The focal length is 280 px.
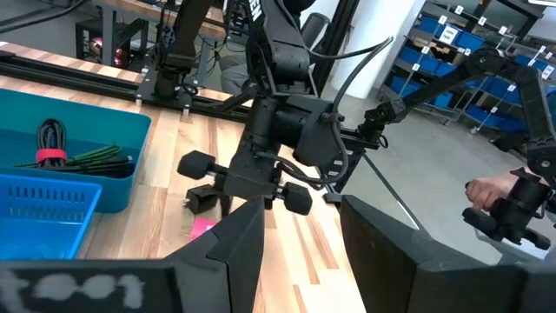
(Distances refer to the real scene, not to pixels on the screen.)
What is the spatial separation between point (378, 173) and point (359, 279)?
290.2 centimetres

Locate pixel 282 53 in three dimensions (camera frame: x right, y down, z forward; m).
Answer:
(0.003, -0.129, 0.343)

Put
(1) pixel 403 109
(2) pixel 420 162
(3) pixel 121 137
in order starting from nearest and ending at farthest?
(3) pixel 121 137 < (1) pixel 403 109 < (2) pixel 420 162

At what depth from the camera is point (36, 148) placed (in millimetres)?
437

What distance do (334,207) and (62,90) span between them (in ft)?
2.054

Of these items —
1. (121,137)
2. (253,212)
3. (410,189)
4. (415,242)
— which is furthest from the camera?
(410,189)

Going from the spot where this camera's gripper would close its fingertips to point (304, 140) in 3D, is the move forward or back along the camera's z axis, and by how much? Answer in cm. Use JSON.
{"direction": "forward", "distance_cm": 20.1}

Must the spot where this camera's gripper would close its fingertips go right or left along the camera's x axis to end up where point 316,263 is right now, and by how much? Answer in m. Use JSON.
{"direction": "right", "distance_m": 0.046}

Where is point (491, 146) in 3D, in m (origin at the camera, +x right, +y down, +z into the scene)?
(4.037, -0.242, 5.322)

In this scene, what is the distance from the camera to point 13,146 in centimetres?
42.5

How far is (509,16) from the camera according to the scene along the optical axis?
4496mm

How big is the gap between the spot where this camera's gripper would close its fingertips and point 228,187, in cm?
23.8

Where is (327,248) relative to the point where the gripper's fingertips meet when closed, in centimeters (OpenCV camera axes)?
(6.8, 12.8, 35.5)

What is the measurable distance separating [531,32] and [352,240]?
20.647 feet

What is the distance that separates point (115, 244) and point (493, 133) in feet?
20.990

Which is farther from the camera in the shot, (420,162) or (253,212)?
(420,162)

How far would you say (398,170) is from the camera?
3.097 metres

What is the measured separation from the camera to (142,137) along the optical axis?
1.670ft

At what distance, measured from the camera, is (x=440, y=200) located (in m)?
2.801

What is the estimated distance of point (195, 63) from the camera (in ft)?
2.095

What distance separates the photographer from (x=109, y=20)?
1.741 meters

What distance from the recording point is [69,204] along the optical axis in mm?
340

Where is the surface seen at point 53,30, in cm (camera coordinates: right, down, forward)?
(-248.7, -140.8, 305.8)

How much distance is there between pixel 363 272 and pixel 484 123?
20.811 feet

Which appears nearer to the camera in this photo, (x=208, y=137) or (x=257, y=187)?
(x=257, y=187)

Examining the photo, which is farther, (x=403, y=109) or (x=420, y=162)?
(x=420, y=162)

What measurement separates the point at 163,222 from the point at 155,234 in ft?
0.082
